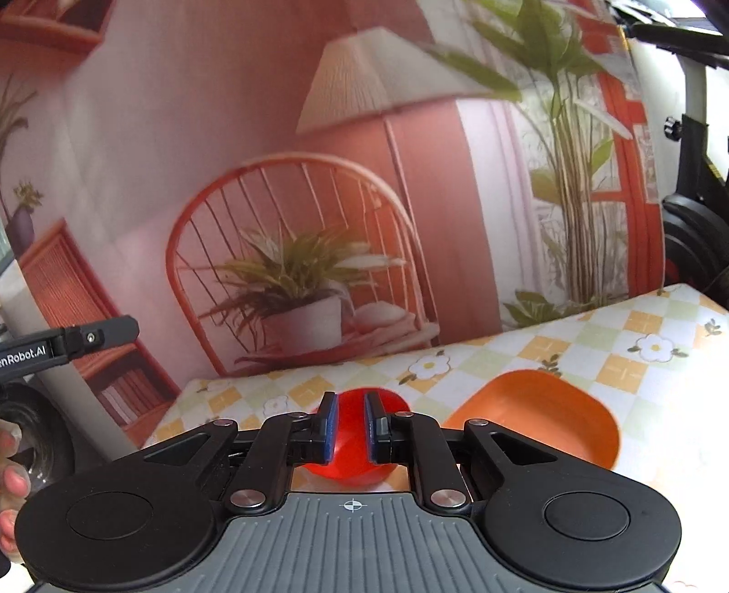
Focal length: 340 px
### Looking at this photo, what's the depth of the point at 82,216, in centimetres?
44.0 cm or so.

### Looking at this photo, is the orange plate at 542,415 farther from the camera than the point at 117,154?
Nope.

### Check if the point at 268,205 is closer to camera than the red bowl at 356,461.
Nope.

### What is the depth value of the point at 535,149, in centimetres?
Maybe 43.1 cm.

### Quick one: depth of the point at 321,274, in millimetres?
Approximately 546 mm.

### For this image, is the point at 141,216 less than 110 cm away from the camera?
Yep.

